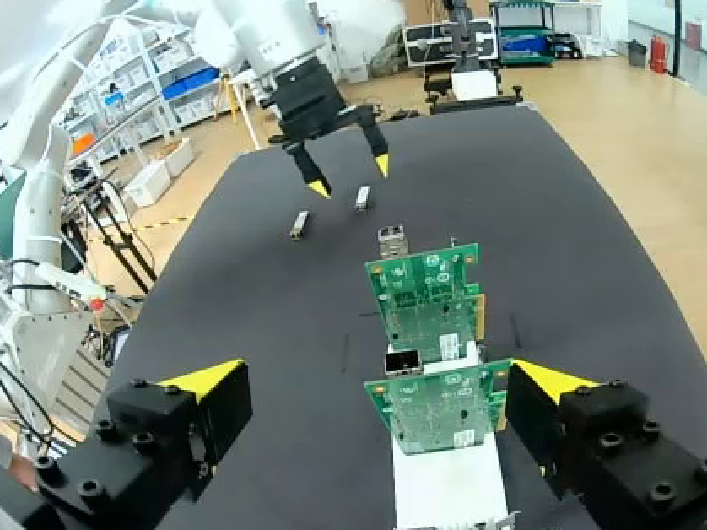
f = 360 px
The vector from the modules at (361, 198) to the white stand at (447, 507) has a length of 16.2 inches.
The vector from the point at (395, 157) to the point at (562, 269) has a length of 13.8 inches.
The vector from the point at (355, 238) to the point at (292, 134) has a length of 6.1 inches.
The vector from the point at (474, 48) to the point at (399, 112) has a length of 30.1 inches.
Depth-wise, of the white stand at (447, 507) and the modules at (361, 198), the nearer is the white stand.
Given the point at (562, 269) and the point at (684, 235), the farther one from the lens is the point at (684, 235).
The point at (292, 134) and the point at (399, 112) differ in depth, and the closer of them is the point at (292, 134).
